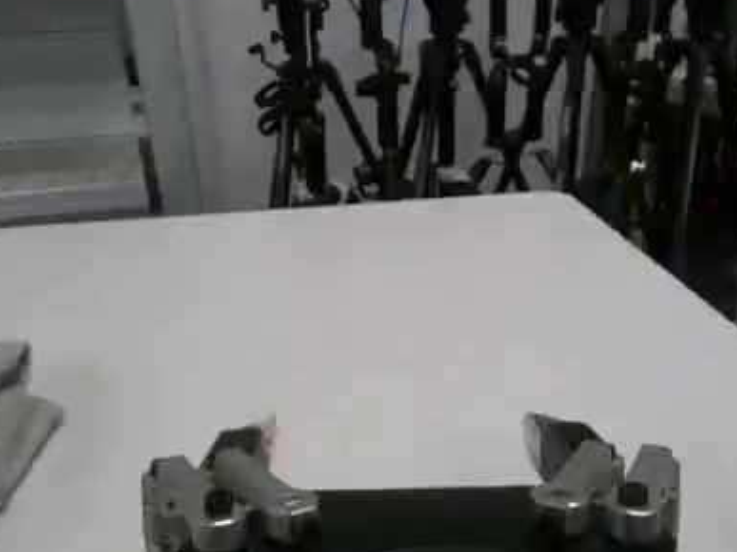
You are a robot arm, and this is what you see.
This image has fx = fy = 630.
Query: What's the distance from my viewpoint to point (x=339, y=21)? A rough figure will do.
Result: ~59 in
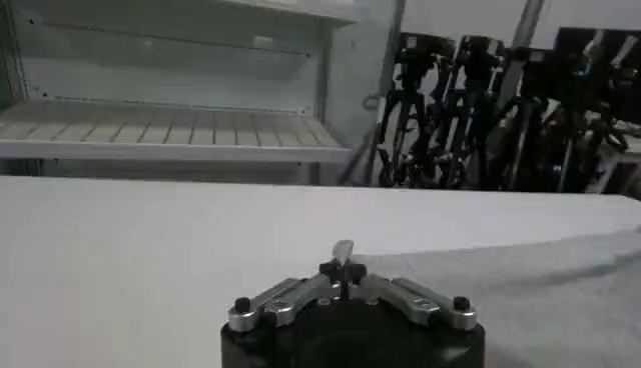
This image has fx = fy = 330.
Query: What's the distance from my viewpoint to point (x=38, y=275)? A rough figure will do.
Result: ~12 in
